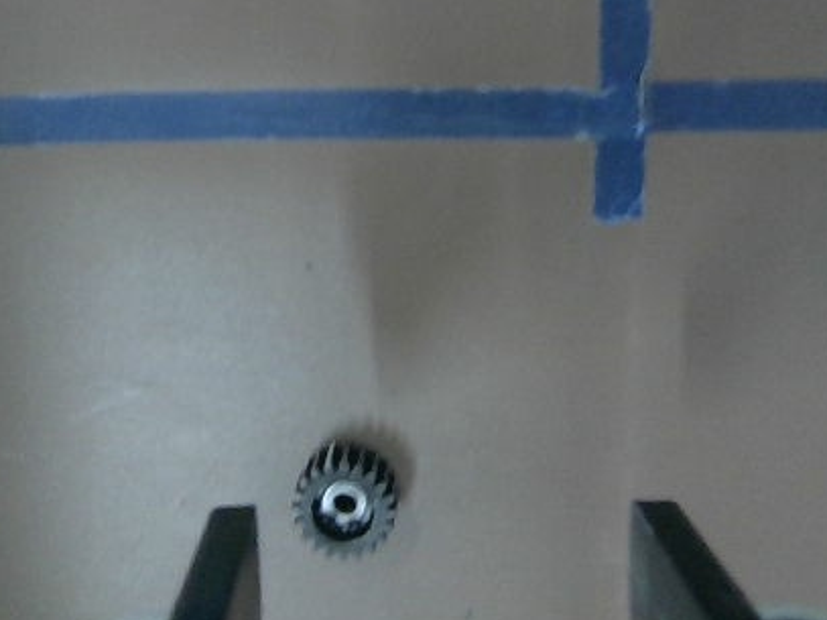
> So is the gear located at 348,499 left of the fingers, or right of them?
a) right b) left
b) left
> Need depth of the gear located at 348,499 from the camera.
a) 44 cm b) 20 cm
b) 20 cm
